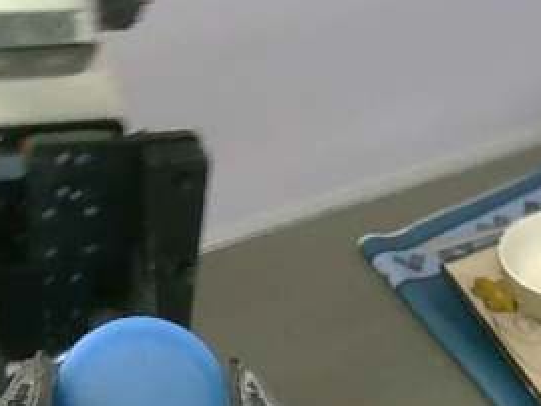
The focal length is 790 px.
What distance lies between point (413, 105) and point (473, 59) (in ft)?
0.274

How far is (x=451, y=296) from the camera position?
80.1 centimetres

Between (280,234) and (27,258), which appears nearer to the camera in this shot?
(27,258)

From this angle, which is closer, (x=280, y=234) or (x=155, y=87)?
(x=155, y=87)

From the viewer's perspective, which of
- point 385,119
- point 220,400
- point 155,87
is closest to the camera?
point 220,400

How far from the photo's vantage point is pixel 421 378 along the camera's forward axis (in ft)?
2.425

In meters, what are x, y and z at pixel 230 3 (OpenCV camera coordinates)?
(-0.043, -0.200, 0.816)

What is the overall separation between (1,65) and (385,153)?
79.5 centimetres

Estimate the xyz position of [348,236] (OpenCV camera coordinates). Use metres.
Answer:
(0.085, 0.039, 0.897)

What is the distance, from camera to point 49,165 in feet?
0.832

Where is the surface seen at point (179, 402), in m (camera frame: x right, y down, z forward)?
(-0.015, 0.034, 0.132)

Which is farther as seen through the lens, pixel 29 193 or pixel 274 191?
pixel 274 191

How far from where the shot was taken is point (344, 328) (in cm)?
79.5

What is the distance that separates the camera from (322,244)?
35.05 inches

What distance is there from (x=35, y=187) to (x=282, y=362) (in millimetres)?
546

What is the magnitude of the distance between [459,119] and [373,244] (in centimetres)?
23.4

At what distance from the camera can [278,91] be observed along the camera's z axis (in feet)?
2.940

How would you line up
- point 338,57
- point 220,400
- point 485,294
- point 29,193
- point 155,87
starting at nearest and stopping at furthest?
point 220,400
point 29,193
point 485,294
point 155,87
point 338,57

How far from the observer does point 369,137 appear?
979 mm

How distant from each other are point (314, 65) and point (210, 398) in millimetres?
784

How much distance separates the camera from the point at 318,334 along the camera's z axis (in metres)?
0.792

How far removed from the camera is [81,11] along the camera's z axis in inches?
8.92

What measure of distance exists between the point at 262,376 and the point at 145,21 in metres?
0.370
